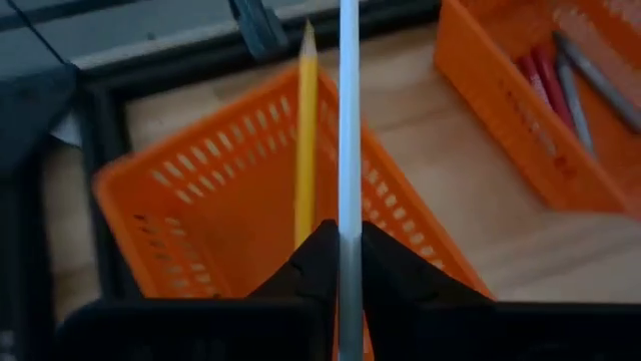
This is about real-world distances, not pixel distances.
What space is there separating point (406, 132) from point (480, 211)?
2.57 inches

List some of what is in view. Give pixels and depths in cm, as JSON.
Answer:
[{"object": "whitish pencil", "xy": [348, 120], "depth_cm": 10.4}, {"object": "yellow pencil", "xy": [305, 135], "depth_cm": 14.7}]

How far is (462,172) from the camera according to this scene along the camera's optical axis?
0.658 ft

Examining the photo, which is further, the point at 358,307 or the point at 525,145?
the point at 525,145

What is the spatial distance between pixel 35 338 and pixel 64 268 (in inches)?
1.45

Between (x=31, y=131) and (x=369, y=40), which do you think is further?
(x=369, y=40)

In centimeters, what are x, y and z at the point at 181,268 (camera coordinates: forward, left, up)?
(15.5, 6.8, -4.1)

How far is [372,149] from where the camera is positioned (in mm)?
142

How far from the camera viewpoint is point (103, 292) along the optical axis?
158 mm

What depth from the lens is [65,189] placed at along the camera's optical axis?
191 mm

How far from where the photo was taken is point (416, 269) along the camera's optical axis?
71 mm

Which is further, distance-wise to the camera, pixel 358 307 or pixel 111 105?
pixel 111 105

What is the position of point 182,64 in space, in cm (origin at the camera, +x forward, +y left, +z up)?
(19.5, 8.4, 7.2)

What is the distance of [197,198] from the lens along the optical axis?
18.1cm

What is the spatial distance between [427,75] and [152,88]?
17.7cm

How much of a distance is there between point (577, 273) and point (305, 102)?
183 mm

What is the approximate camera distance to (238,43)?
0.197 m

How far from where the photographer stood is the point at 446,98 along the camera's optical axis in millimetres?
213
